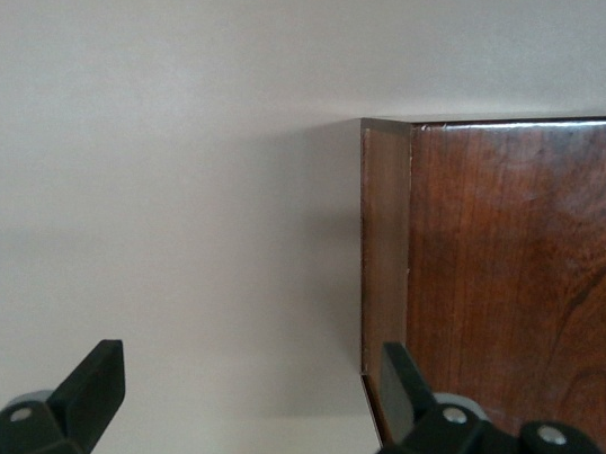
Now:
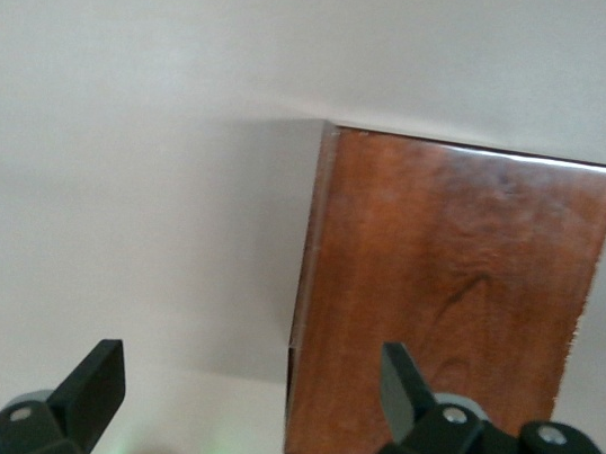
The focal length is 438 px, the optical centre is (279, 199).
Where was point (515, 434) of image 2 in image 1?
on the gripper
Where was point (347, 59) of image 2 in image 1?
[375, 46]
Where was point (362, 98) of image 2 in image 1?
[398, 87]
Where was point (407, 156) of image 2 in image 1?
[499, 143]
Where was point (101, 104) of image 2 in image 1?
[109, 144]
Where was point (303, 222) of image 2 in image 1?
[355, 235]
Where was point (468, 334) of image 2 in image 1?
[600, 338]
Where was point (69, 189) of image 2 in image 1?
[89, 245]
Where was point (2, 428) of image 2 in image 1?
on the gripper
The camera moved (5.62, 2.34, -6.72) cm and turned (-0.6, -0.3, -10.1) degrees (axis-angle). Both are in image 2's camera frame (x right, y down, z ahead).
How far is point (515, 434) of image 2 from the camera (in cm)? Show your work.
In image 1: it moves with the camera, so can't triangulate
Estimated depth ≈ 41.5 cm
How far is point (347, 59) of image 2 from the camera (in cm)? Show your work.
In image 1: (375, 46)
Lens distortion: small
With the camera's turn undone = (375, 46) rotated by (0.6, 0.3, 10.1) degrees = (404, 60)
Disparity in x = 404 - 347 = 57 px
Pixels from centre = 404 - 279 = 125 px
Depth = (focal length · move right - pixels from centre · move ahead) / disparity = (438 · 5.62 - 125 · (-6.72)) / 57 = (2461.56 - (-840)) / 57 = 3301.56 / 57 = 57.9 cm
